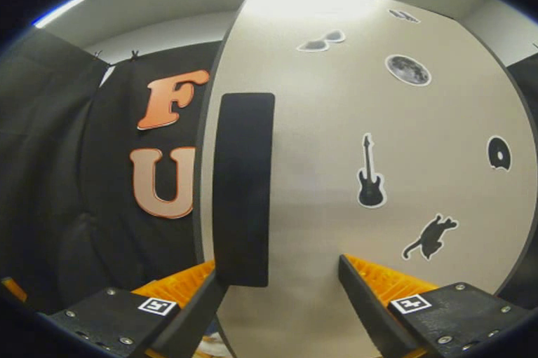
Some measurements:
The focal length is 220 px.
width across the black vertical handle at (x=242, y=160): 3.1 centimeters.
